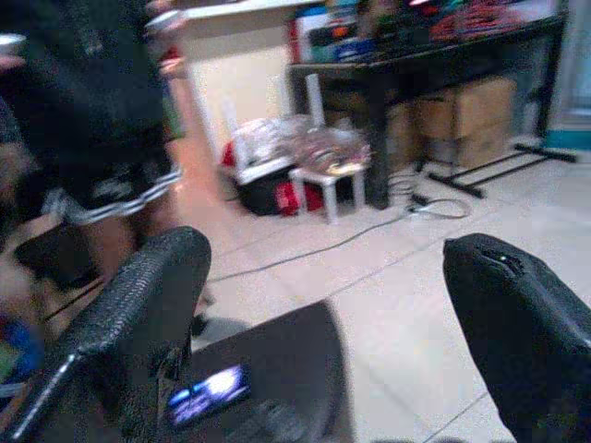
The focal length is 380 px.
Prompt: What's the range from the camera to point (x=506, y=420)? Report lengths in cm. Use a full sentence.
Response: The scene depth at point (x=506, y=420) is 8.1 centimeters.

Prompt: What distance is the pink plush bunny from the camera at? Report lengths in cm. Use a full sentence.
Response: No pink plush bunny in view, so I can't say.

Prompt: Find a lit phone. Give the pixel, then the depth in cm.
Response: (x=207, y=392), 63.3 centimeters

